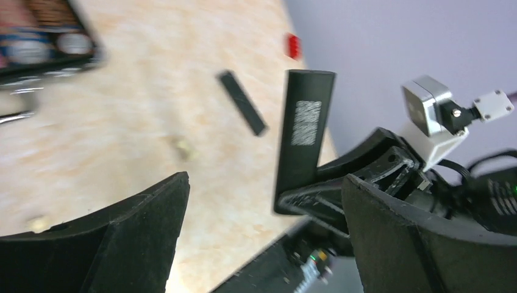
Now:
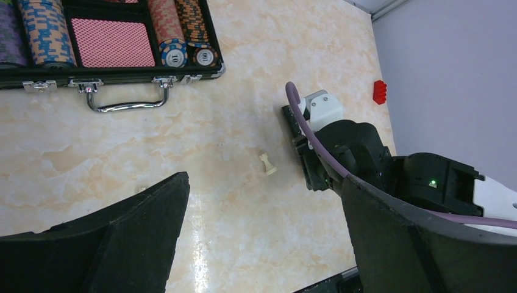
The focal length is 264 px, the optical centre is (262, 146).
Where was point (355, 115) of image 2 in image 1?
[273, 76]
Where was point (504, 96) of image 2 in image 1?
[399, 34]
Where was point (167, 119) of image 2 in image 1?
[44, 129]
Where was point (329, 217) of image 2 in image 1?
[264, 183]
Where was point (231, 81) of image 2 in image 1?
[121, 66]
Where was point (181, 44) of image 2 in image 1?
[35, 33]
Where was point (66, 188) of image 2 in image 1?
out of view
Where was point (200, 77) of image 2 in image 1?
[75, 70]
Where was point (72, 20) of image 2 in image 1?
out of view
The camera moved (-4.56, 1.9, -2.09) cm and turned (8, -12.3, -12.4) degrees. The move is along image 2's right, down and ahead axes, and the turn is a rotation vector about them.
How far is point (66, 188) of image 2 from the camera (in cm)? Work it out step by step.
Match in image 1: out of view, so can't triangulate
Depth: about 30.7 cm
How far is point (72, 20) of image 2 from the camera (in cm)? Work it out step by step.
Match in image 1: out of view, so can't triangulate
Depth: about 32.4 cm
